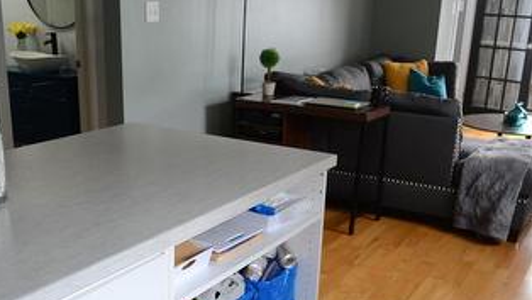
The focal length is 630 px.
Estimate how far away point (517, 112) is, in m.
4.89
